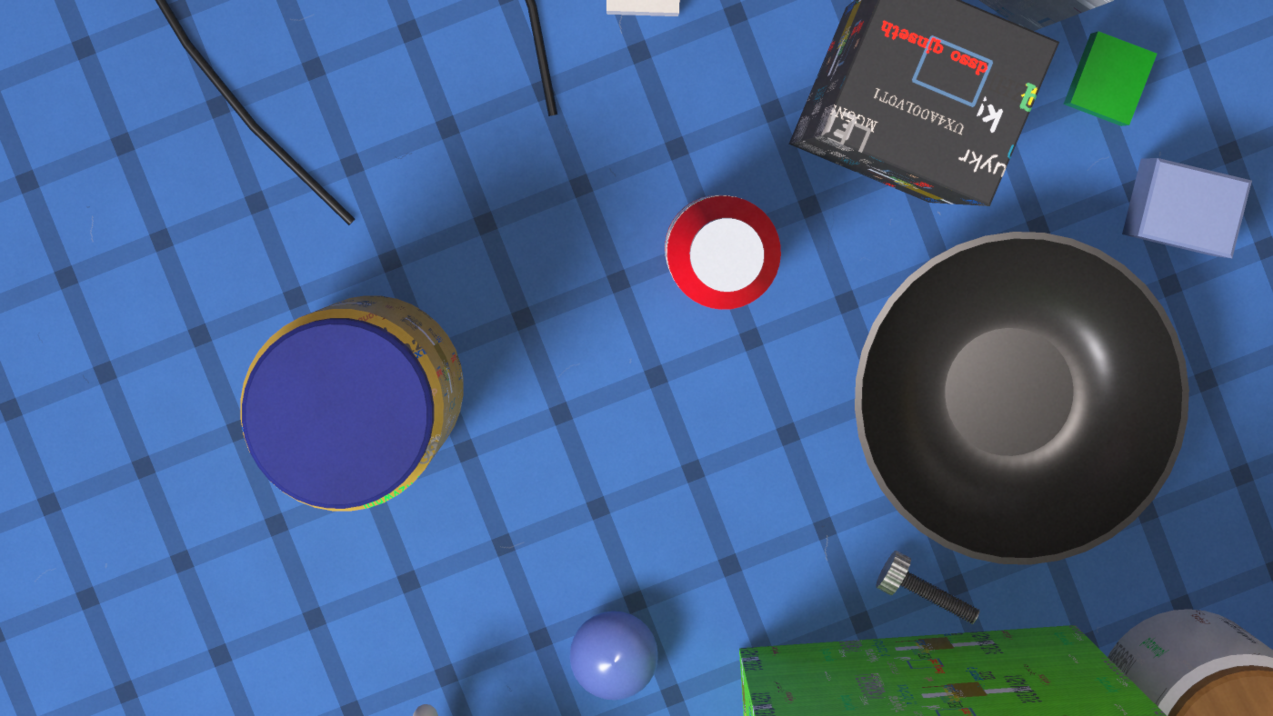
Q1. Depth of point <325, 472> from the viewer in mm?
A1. 1015mm

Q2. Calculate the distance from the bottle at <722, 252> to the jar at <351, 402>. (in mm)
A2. 163mm

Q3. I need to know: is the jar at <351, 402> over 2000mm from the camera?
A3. No

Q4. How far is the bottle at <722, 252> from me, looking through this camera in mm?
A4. 1045mm

